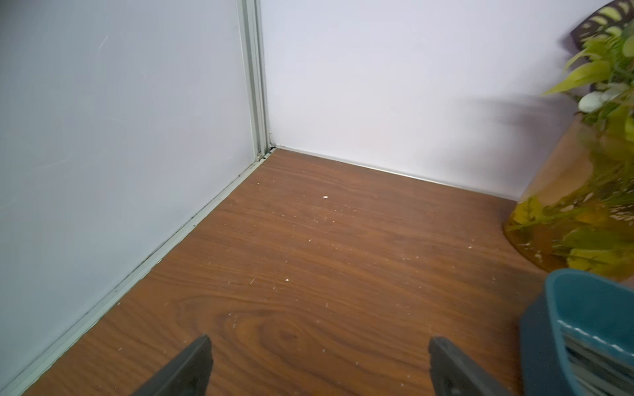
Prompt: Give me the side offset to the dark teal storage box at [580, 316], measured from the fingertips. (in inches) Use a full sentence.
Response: The sideways correction needed to align the end effector with the dark teal storage box at [580, 316] is 11.0 inches to the right.

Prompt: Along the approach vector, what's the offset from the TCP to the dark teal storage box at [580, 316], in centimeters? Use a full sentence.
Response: To be level with the dark teal storage box at [580, 316], the gripper must still advance 10.1 centimeters.

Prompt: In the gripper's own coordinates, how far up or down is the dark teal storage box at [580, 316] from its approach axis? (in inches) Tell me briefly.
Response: It's 4.2 inches down in the gripper's frame.

